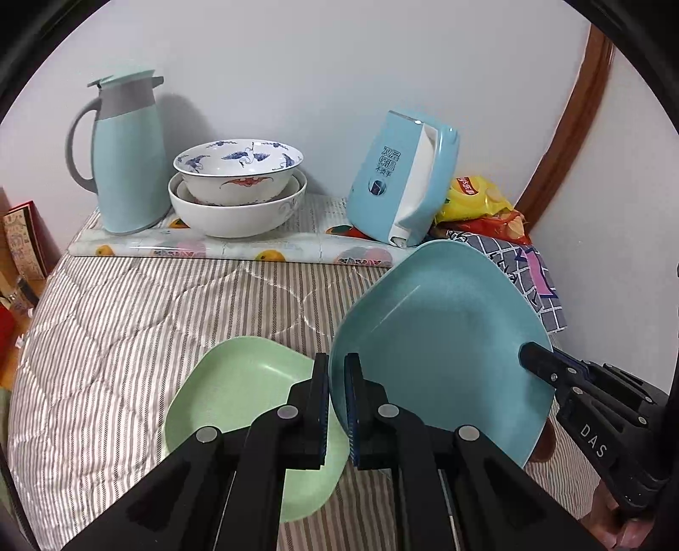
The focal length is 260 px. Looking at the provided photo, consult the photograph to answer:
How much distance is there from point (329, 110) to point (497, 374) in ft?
1.393

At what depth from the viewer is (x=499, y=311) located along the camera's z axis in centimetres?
15.4

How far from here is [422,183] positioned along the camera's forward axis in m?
0.293

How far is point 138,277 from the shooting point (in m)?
0.259

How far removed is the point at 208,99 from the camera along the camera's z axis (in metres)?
0.288

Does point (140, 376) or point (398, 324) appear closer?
point (398, 324)

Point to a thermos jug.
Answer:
(127, 157)

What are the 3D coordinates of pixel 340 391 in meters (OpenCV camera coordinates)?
(0.003, 0.045, 0.114)

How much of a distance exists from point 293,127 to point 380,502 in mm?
507

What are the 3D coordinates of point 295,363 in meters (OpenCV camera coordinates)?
(-0.035, 0.059, 0.218)

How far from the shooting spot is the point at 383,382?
0.440ft

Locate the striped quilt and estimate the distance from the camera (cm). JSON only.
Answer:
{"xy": [127, 322], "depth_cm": 22.1}

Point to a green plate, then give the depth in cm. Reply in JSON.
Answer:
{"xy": [238, 390], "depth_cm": 20.6}

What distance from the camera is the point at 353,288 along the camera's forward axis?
1.075ft

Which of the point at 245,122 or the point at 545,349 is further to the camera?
the point at 245,122

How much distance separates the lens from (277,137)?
37.1 centimetres

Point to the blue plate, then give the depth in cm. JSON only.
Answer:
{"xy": [441, 335], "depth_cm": 15.0}

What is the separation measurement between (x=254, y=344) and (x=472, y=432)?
0.621 feet

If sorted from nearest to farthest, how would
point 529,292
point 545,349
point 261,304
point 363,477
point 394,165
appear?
point 545,349 → point 363,477 → point 261,304 → point 394,165 → point 529,292

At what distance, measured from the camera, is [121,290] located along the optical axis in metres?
0.240

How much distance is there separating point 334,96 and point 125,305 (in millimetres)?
421
